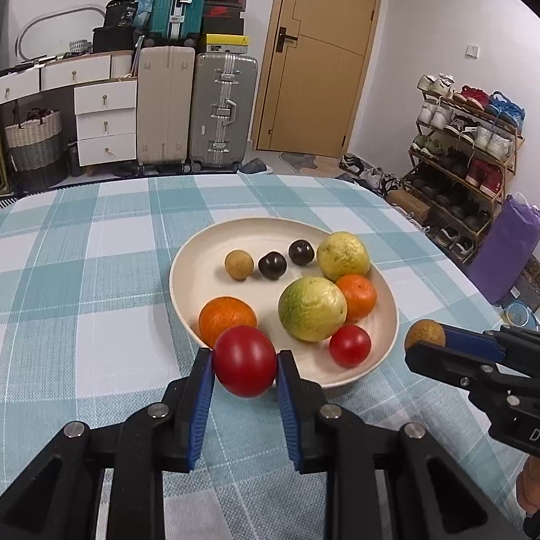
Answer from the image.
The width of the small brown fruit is three centimetres.
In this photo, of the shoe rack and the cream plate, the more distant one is the shoe rack.
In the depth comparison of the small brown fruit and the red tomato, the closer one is the red tomato.
